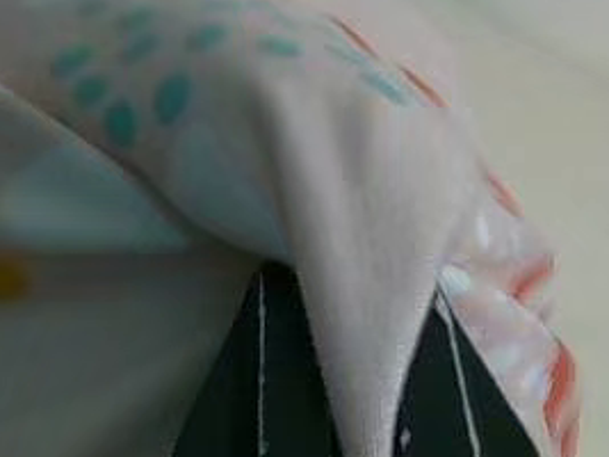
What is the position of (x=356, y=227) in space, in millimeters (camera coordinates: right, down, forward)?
(5, 0, 89)

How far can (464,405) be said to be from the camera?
81mm

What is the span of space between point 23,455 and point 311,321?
0.145 feet

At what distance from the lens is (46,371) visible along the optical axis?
113 mm

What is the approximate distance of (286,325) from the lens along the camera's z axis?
3.36 inches

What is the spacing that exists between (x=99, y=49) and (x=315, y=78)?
0.038 meters

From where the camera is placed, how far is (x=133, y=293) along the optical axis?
113mm

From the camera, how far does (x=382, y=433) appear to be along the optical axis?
0.252ft

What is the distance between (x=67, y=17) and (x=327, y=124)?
60mm

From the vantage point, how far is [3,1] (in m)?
0.151

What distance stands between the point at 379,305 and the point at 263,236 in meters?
0.017

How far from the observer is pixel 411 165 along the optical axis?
0.326 ft

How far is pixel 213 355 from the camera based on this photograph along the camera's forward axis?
0.104m

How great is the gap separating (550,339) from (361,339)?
55 mm

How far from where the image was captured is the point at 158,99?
116 mm

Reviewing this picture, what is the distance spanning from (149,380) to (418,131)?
0.136ft

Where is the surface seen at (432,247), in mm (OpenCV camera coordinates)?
(12, 2, 91)

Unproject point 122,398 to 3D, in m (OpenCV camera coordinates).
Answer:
(-0.021, 0.019, 0.107)
